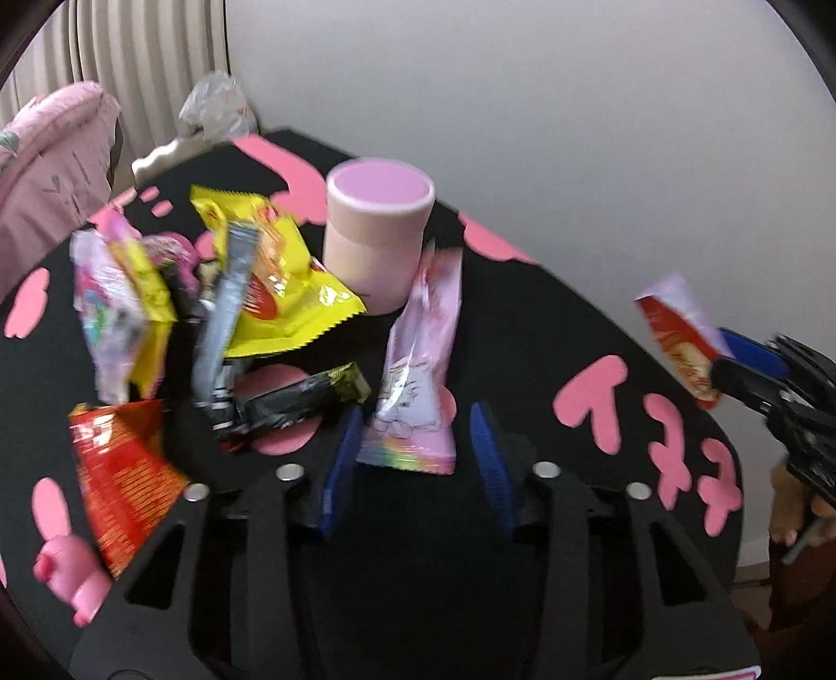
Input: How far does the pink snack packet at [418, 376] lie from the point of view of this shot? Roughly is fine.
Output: 13 cm
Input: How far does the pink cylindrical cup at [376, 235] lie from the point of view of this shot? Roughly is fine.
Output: 13 cm
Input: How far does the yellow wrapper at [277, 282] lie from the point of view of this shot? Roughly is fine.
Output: 15 cm
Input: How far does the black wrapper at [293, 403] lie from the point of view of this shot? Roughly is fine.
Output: 12 cm
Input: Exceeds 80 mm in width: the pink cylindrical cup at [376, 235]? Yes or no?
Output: No
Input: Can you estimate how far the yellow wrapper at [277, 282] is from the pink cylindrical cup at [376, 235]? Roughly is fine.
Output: 6 cm
